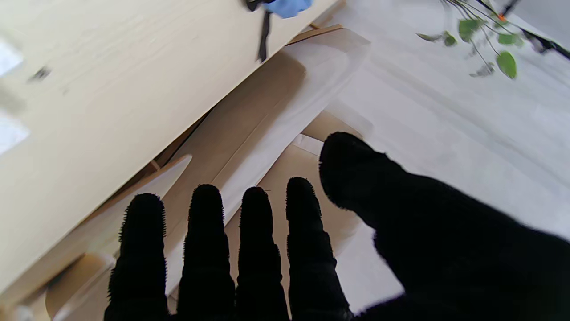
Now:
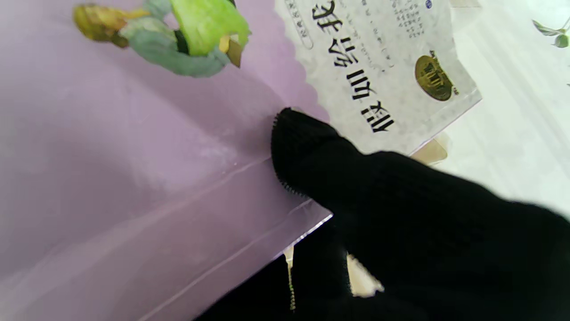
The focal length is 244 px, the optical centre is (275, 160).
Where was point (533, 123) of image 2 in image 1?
[458, 124]
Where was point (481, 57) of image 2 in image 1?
[388, 85]
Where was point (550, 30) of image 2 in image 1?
[435, 35]
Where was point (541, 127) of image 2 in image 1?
[467, 125]
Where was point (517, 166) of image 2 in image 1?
[459, 171]
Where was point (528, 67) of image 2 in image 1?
[434, 76]
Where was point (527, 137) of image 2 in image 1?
[457, 139]
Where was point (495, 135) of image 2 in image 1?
[427, 150]
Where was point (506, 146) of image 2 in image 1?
[441, 156]
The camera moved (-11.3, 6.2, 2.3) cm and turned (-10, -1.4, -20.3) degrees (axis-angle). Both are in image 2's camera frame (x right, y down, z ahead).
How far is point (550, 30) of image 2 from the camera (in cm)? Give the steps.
In image 1: (435, 35)
Lens distortion: too large to triangulate
Depth by eye: about 66.2 cm
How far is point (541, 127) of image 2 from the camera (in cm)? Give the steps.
In image 1: (467, 125)
Lens distortion: too large to triangulate
Depth by eye: about 56.3 cm
